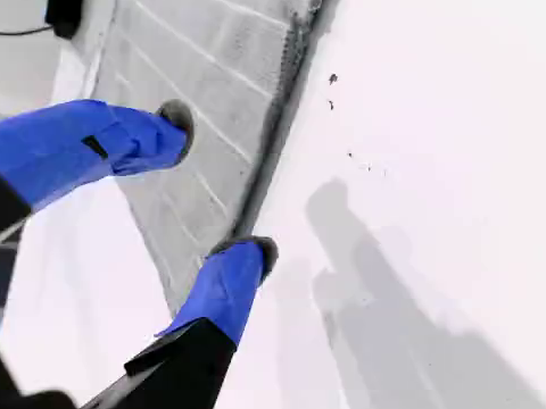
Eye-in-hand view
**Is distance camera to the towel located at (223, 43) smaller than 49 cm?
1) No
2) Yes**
2

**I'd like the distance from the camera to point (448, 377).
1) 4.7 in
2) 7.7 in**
1

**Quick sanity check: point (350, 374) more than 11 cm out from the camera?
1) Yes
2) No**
1

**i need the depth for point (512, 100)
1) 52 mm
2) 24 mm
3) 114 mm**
3

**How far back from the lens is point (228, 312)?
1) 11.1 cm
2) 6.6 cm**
1

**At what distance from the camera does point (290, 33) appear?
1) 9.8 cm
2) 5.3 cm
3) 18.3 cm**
3

